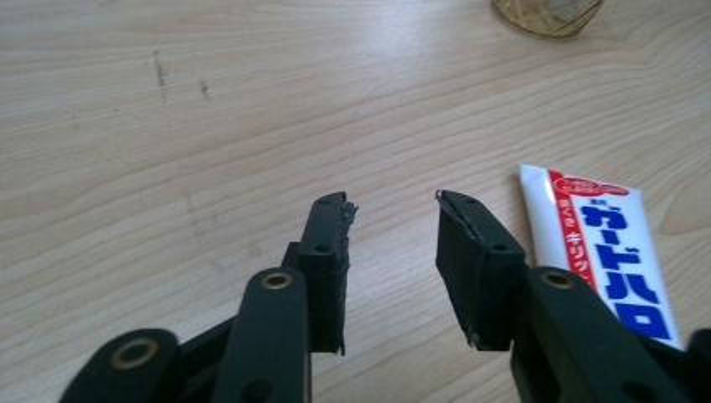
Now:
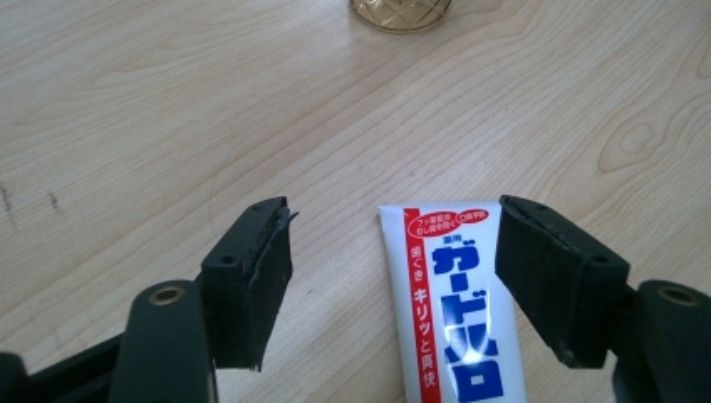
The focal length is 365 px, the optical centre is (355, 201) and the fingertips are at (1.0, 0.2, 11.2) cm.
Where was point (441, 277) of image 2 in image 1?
[592, 229]
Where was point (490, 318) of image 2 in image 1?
[647, 272]
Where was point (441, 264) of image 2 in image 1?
[591, 219]
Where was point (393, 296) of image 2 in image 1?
[533, 234]
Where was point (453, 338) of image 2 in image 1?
[611, 279]
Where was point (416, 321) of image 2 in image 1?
[570, 258]
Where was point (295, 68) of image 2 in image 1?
[440, 40]
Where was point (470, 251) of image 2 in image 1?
[616, 215]
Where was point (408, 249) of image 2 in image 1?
[556, 199]
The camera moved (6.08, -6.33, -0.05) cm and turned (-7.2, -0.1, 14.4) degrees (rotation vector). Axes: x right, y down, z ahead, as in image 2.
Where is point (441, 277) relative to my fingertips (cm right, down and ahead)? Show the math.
Match in image 1: (592, 229)
Lens distortion: small
Without the rotation = (592, 229) rotated by (7.2, 0.1, -14.4) degrees = (589, 123)
Shift in y = 123 - 277 = -154 px
Pixels from centre = 123 - 201 = -78 px
Depth = (focal length · move down - pixels from centre · move ahead) / shift = (365 · (-6.33) - (-78) · (-0.05)) / (-154) = (-2310.45 - 3.9) / (-154) = -2314.35 / (-154) = 15.0 cm
Right of the camera = (x - centre x) · depth / focal length = (441 - 355) · 15.0 / 365 = 3.5 cm
Down from the camera = (y - centre y) · depth / focal length = (277 - 201) · 15.0 / 365 = 3.1 cm
Offset = (right, down, depth) - fingertips = (3.5, 3.1, 15.0) - (1.0, 0.2, 11.2) = (2.5, 2.9, 3.8) cm
Between the fingers? no
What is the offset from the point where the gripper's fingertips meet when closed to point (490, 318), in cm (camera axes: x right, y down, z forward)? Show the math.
Match in image 1: (647, 272)
Lens distortion: small
Without the rotation = (647, 272) rotated by (7.2, 0.1, -14.4) degrees = (650, 152)
Shift in y = 152 - 318 = -166 px
Pixels from centre = 152 - 201 = -49 px
Depth = (focal length · move down - pixels from centre · move ahead) / shift = (365 · (-6.33) - (-49) · (-0.05)) / (-166) = (-2310.45 - 2.45) / (-166) = -2312.9 / (-166) = 13.9 cm
Right of the camera = (x - centre x) · depth / focal length = (490 - 355) · 13.9 / 365 = 5.1 cm
Down from the camera = (y - centre y) · depth / focal length = (318 - 201) · 13.9 / 365 = 4.5 cm
Offset = (right, down, depth) - fingertips = (5.1, 4.5, 13.9) - (1.0, 0.2, 11.2) = (4.1, 4.3, 2.7) cm
Between the fingers? no
